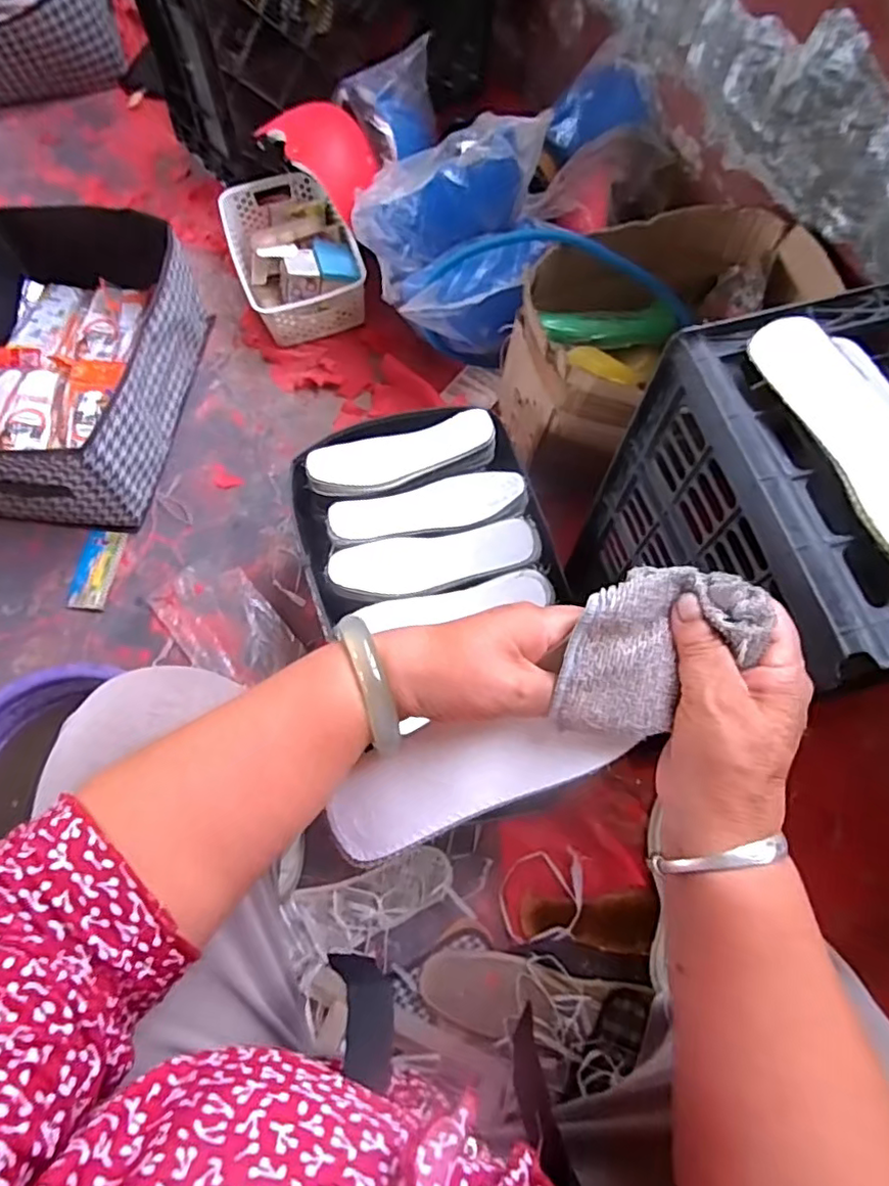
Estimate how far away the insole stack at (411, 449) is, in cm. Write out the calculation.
Edge pixels: (308, 482), (496, 434)
Physical size ~ 23.9 cm
Size in the image = sqrt((496 - 308)**2 + (482 - 434)**2) = 194 px
Focal length ~ 620 px
Distance from the camera = focal length * physical size / size in the image = 620 * 23.9 / 194 = 76.4 cm
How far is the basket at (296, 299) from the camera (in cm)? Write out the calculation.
Edge pixels: (272, 176), (323, 338)
Physical size ~ 29.4 cm
Size in the image = sqrt((323 - 272)**2 + (338 - 176)**2) = 170 px
Distance from the camera = focal length * physical size / size in the image = 620 * 29.4 / 170 = 107.2 cm
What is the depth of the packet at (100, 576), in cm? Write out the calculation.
Edge pixels: (109, 531), (82, 611)
Physical size ~ 12.1 cm
Size in the image = sqrt((109 - 82)**2 + (611 - 531)**2) = 84 px
Distance from the camera = focal length * physical size / size in the image = 620 * 12.1 / 84 = 89.3 cm
